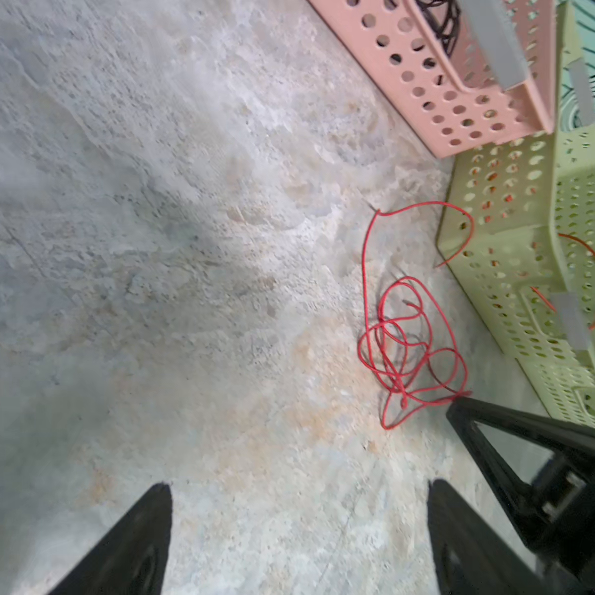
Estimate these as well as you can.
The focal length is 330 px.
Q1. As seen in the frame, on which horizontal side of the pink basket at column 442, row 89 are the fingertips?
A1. left

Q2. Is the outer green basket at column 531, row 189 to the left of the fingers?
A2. No.

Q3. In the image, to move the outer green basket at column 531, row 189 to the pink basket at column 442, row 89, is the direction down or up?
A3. up

